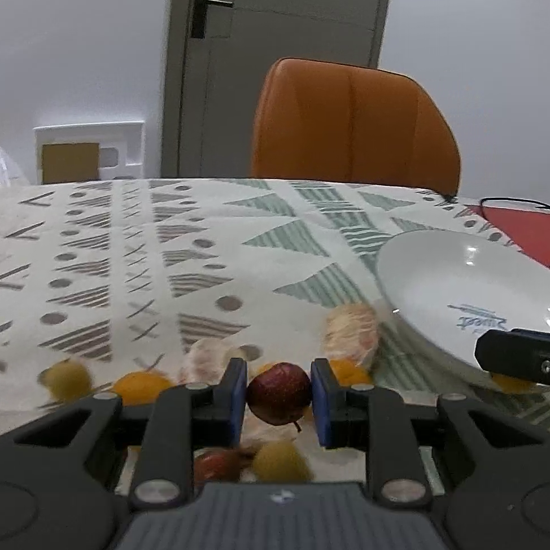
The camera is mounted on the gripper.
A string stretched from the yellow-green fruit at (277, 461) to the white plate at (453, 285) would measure 24.9 centimeters.
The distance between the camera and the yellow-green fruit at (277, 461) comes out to 18.1 centimeters.
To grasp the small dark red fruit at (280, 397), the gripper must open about 2.1 centimeters.
